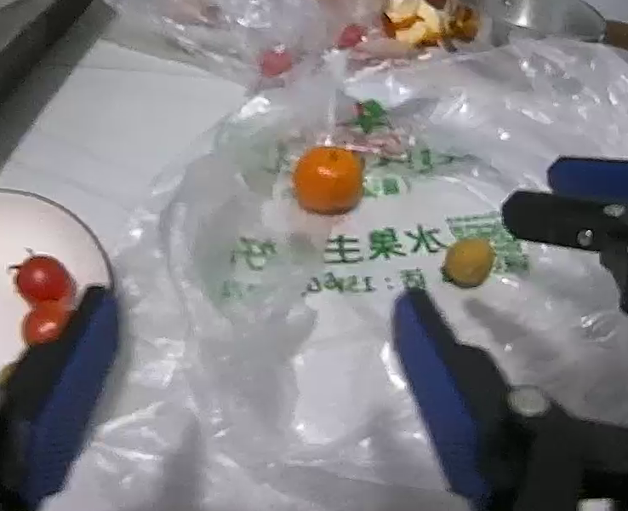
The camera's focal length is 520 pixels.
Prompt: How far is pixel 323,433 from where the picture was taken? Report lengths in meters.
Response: The camera is 0.213 m from pixel 323,433.

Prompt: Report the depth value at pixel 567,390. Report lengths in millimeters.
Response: I'd estimate 232 mm.

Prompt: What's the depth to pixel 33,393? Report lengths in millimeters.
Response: 78 mm from the camera.

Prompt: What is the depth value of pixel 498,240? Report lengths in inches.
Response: Roughly 11.9 in from the viewpoint.

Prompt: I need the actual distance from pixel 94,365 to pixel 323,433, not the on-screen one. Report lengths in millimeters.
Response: It's about 136 mm.

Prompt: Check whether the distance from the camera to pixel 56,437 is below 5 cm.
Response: No

